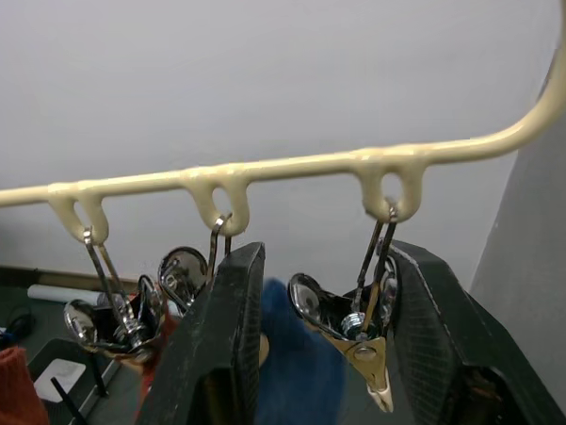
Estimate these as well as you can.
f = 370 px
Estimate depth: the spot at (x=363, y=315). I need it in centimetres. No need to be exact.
10
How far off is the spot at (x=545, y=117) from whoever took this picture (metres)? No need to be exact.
0.08
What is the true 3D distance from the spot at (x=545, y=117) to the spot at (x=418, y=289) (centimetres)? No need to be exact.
5
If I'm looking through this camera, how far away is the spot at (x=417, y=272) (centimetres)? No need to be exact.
8
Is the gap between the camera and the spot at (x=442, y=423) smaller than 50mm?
No
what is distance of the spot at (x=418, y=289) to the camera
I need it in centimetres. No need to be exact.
8
